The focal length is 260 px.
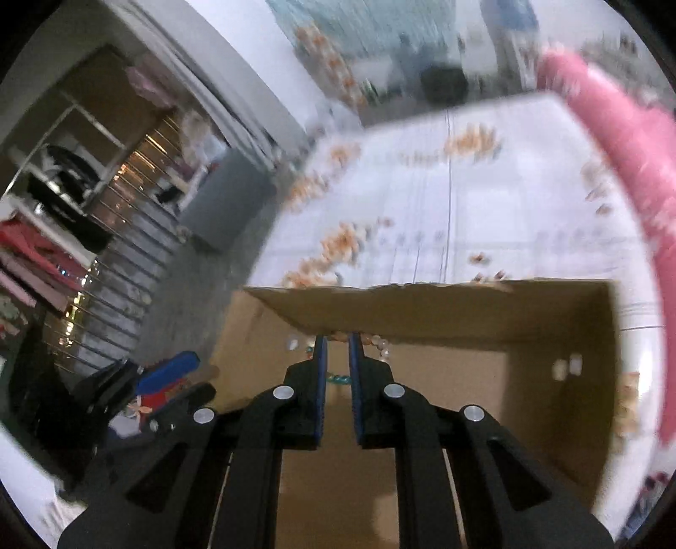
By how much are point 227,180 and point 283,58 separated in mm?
981

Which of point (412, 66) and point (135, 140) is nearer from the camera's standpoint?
point (412, 66)

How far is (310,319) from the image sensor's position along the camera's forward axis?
267 mm

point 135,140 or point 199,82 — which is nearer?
point 199,82

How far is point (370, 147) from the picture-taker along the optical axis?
0.46 meters

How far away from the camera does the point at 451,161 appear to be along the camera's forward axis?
33.5 cm

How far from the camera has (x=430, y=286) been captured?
0.15 metres

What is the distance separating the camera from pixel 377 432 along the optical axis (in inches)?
2.61

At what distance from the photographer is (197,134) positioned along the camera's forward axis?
143.0cm

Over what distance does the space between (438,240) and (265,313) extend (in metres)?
0.21

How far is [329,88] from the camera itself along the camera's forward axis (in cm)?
154.8

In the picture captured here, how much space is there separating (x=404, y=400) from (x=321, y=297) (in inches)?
5.23

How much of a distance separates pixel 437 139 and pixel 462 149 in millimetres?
63

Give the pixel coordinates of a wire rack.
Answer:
(127, 262)

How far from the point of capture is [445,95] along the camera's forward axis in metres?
1.10

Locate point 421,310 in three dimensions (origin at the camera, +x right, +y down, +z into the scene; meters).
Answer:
(0.061, 0.023, 0.178)

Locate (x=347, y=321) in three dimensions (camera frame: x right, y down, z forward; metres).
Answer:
(0.012, 0.040, 0.240)

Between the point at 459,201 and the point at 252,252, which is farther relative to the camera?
the point at 252,252
